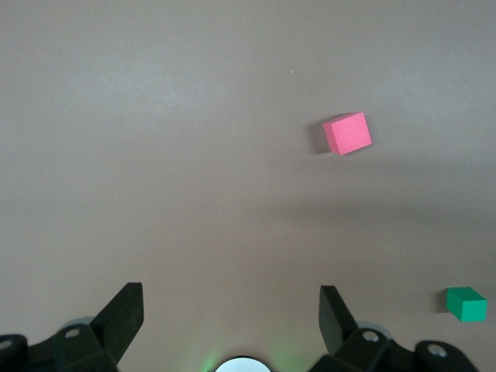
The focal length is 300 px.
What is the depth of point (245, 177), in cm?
60.4
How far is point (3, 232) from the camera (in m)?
0.633
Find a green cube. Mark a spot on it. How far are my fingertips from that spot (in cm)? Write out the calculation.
Where the fingertips would meet: at (231, 302), depth ≈ 16.4 cm
Green cube: at (467, 305), depth ≈ 61.3 cm
Forward = object depth - fingertip depth = 61.3 - 16.4 = 44.9 cm
Right of the fingertips ≈ 45.8 cm
Down from the fingertips ≈ 17.7 cm
Total distance = √(forward² + right² + down²) = √(44.9² + 45.8² + 17.7²) = 66.5 cm
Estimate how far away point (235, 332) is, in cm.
68.7
